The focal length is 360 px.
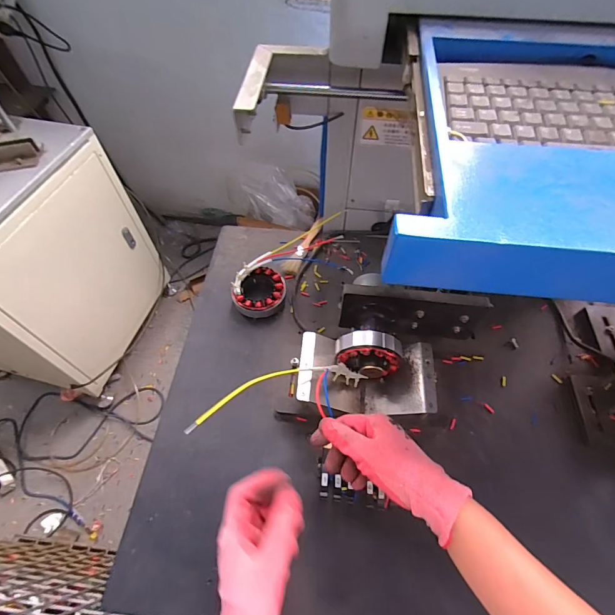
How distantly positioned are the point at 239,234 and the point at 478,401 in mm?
503

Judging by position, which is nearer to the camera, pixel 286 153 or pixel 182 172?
pixel 286 153

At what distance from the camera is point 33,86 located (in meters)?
1.368

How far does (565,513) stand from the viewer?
1.481ft

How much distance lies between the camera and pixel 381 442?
33.7cm

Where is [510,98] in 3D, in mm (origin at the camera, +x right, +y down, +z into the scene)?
(180, -185, 321)

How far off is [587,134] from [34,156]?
114.3 cm

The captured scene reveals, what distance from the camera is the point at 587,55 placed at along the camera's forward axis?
0.344 metres

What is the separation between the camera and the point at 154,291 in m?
1.422

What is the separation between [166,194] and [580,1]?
173.3 cm

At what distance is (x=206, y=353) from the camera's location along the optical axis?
0.567 m

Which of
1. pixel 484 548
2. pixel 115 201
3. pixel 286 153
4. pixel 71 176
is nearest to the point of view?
pixel 484 548

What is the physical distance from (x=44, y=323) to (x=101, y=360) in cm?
24.8

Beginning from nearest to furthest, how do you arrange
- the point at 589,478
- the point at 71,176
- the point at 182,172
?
the point at 589,478 → the point at 71,176 → the point at 182,172

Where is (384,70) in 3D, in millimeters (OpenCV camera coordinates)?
(98, -304, 464)

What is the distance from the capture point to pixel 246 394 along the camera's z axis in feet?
1.724

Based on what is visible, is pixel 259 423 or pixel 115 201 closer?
pixel 259 423

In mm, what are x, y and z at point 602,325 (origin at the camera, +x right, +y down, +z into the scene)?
(473, 28, 579)

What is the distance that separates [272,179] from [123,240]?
0.548m

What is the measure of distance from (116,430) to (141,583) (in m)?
0.991

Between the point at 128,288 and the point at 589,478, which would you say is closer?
the point at 589,478

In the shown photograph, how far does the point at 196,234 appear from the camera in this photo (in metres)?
1.753

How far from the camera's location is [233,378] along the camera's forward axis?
0.551m
